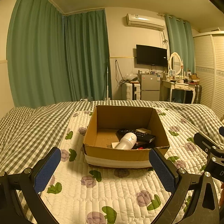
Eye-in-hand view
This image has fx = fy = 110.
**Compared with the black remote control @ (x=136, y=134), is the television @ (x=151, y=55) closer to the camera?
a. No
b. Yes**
a. No

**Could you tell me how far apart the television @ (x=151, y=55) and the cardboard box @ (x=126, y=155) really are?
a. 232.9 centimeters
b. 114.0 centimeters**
a. 232.9 centimeters

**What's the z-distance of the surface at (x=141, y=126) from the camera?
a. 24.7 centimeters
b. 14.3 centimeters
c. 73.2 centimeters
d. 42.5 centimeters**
d. 42.5 centimeters

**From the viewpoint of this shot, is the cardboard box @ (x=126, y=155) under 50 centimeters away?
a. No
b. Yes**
b. Yes

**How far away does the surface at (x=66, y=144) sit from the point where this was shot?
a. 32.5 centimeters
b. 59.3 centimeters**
a. 32.5 centimeters

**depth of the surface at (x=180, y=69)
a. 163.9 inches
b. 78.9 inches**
b. 78.9 inches

